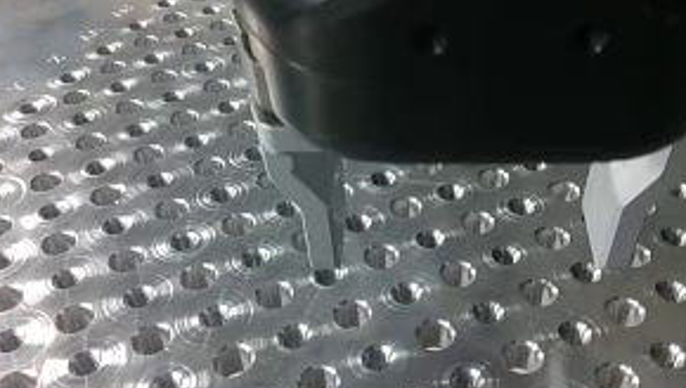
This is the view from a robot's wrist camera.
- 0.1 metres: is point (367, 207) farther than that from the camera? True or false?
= True
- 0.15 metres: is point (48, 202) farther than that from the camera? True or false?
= True
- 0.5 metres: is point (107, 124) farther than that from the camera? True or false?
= False
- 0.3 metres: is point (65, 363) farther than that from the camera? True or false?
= False
